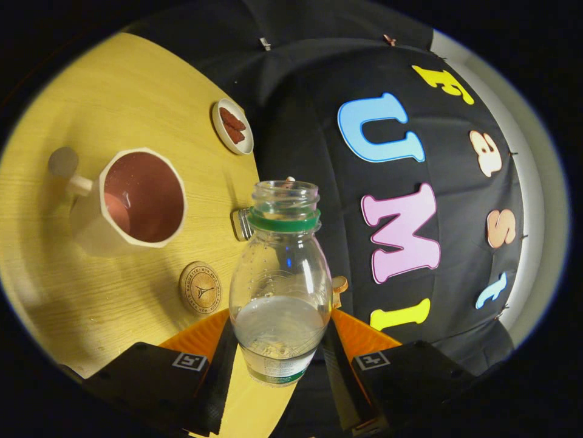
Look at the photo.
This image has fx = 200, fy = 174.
(1) Determine whether pixel column 209, row 210 is positioned at a distance of less than 20 centimeters from the camera.
Solution: nope
(2) Say how far pixel column 385, row 290 is from pixel column 396, row 192.
Solution: 40.3 centimeters
(3) Which object lies further away from the lens, pixel column 443, row 272 or pixel column 269, row 206?
Solution: pixel column 443, row 272
(4) From this vantage point, how far off is pixel column 446, row 280?
Solution: 59.7 centimeters
(5) Tell me the distance from the viewpoint to pixel column 385, row 290.
Solution: 63.5 centimeters
